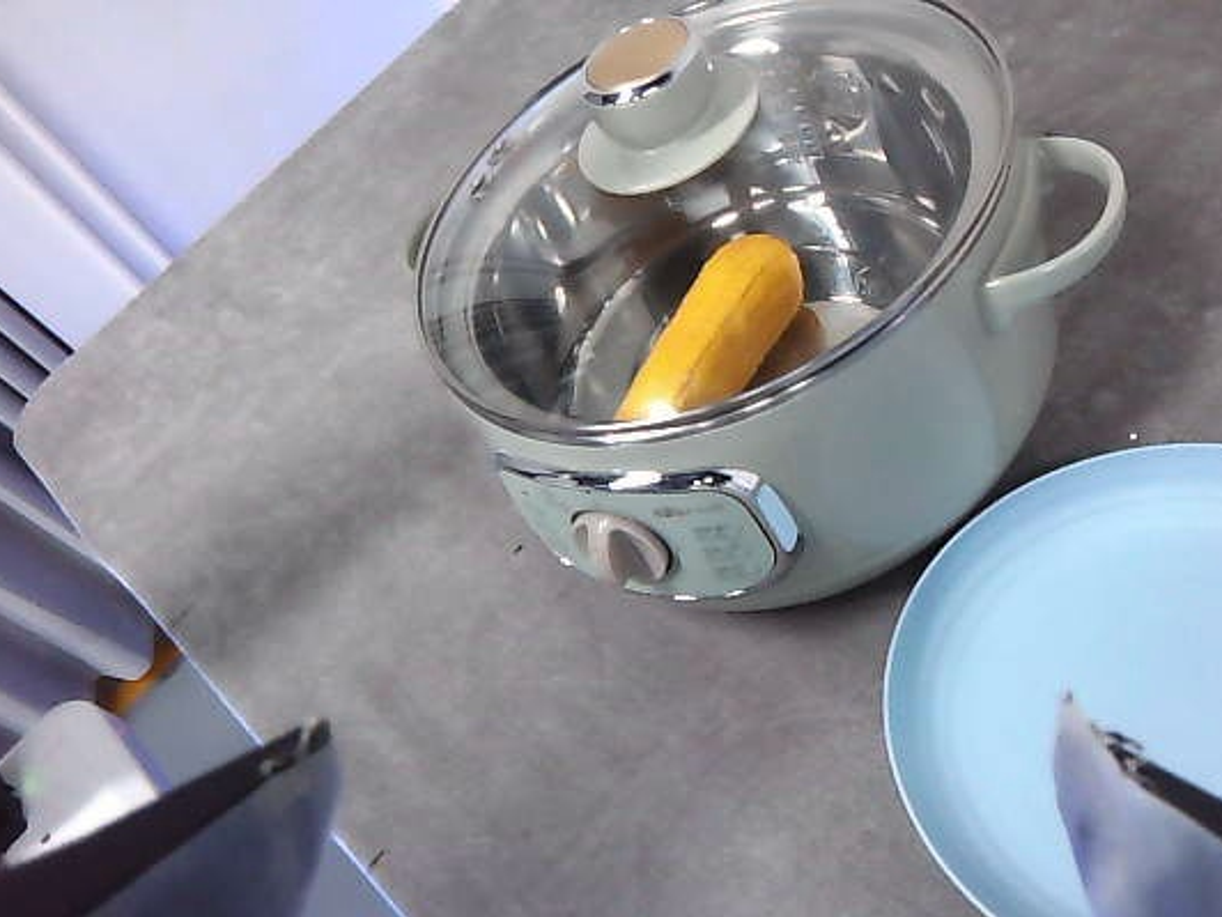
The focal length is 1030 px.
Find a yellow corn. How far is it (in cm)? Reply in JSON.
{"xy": [740, 304], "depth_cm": 43.0}
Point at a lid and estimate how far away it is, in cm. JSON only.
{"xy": [837, 127], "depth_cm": 43.9}
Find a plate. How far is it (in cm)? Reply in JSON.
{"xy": [1220, 596], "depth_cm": 37.3}
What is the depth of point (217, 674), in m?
0.545
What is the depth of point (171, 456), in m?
0.668
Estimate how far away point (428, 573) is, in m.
0.532
